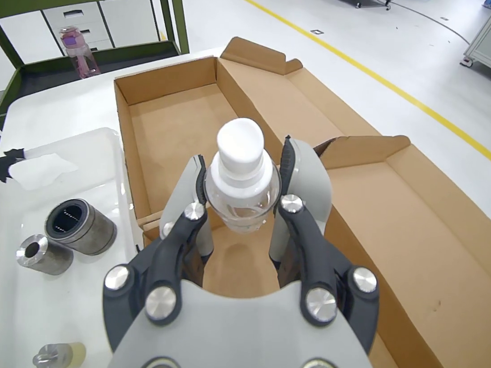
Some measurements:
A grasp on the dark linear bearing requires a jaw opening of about 2.2 inches.
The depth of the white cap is 3.4 inches.
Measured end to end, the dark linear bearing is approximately 3.2 inches.
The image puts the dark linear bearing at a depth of 9.2 inches.
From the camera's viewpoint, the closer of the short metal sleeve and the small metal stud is the small metal stud.
